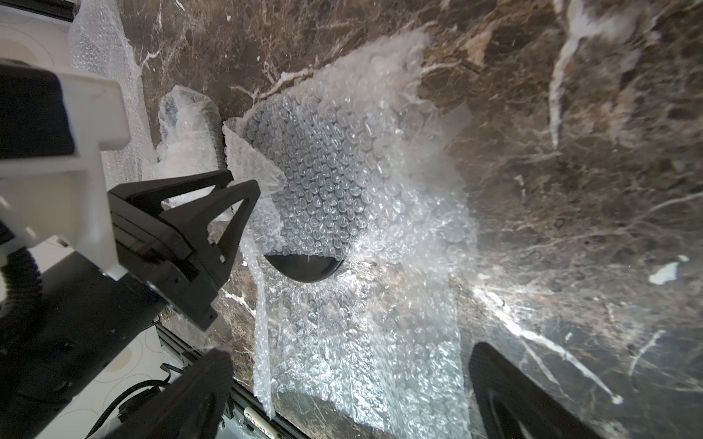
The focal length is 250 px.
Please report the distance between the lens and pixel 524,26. Approximately 117 mm.
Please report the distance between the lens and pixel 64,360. Approximately 118 mm.
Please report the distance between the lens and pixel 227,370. Approximately 93 mm.
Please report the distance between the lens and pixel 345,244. Approximately 203 mm.
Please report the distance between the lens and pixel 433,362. Approximately 185 mm.
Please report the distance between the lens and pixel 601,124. Approximately 109 mm.
